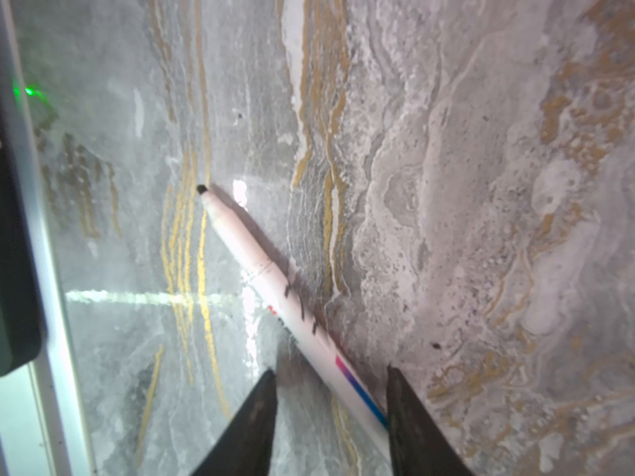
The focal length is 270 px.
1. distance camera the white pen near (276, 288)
88 millimeters
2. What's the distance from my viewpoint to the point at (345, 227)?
90 millimeters
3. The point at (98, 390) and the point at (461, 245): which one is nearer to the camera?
the point at (461, 245)
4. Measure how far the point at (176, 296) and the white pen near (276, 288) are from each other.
41 millimeters
